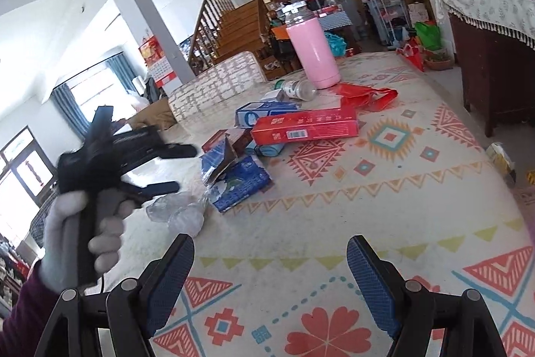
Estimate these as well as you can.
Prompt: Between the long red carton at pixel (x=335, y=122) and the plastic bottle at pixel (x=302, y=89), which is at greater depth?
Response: plastic bottle

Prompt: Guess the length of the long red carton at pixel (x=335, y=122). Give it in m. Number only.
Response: 0.135

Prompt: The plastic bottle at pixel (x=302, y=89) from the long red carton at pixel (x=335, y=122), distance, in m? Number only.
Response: 0.176

